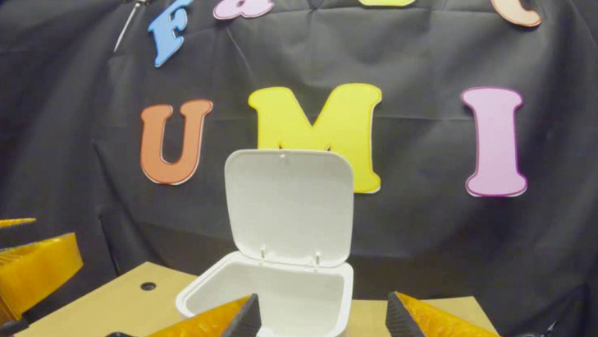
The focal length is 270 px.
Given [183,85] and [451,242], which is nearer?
[451,242]

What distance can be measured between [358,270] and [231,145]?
0.494 metres

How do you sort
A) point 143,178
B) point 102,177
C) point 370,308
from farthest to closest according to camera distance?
point 102,177 → point 143,178 → point 370,308

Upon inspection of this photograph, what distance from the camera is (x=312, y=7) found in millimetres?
639

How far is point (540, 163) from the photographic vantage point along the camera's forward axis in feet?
1.410

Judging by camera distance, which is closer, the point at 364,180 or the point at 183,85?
the point at 364,180

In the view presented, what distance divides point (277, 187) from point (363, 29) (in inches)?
21.56

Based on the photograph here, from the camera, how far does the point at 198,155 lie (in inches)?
28.40

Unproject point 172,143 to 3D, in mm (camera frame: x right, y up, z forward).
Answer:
(-397, 93, 753)

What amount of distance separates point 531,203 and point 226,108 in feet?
2.799

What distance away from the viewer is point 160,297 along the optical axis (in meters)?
0.574

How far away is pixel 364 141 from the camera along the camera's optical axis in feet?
1.942

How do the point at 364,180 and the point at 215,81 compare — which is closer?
the point at 364,180

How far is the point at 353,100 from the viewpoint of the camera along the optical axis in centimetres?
59.8

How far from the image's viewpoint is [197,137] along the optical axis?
0.726 meters

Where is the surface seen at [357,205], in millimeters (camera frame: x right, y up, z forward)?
(135, -98, 597)

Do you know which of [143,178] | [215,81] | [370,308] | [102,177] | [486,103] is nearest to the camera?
[486,103]

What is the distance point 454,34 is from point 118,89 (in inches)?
46.51

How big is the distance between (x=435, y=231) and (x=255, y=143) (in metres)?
0.507

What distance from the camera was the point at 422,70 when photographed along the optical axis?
551 mm

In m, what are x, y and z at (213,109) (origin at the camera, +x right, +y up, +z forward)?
(-0.248, 0.193, 0.714)

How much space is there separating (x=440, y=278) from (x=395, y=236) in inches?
7.65

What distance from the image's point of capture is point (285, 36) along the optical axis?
2.156 ft
